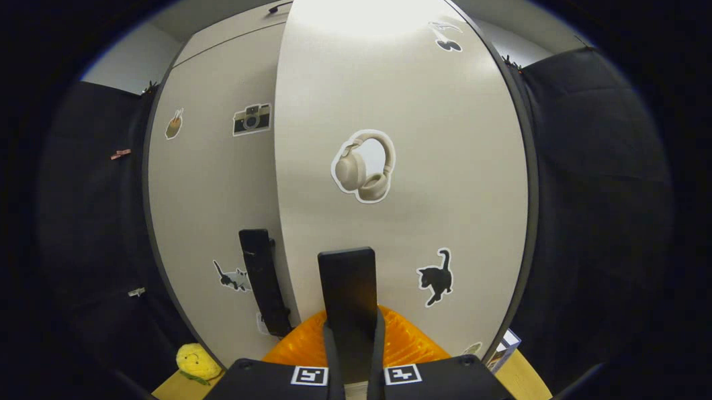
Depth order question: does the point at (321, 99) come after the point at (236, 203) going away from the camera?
nope
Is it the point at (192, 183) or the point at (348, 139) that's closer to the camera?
the point at (348, 139)
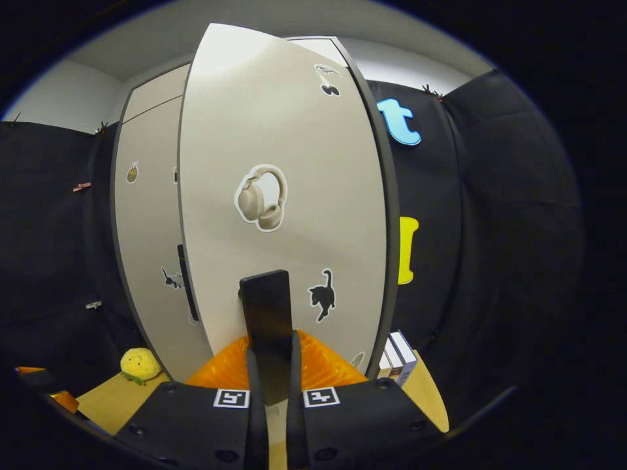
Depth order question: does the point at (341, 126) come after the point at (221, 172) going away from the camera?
yep
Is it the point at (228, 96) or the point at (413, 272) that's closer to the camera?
the point at (228, 96)
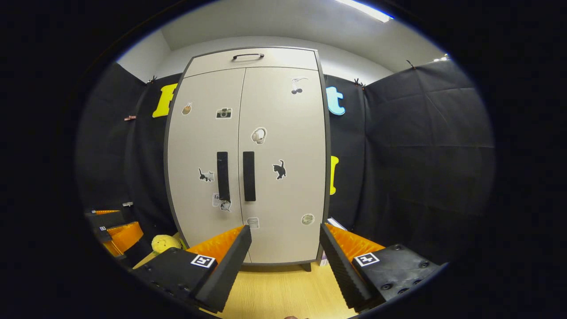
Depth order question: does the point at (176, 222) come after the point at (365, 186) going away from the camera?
nope
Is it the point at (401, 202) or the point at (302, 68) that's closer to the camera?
the point at (302, 68)
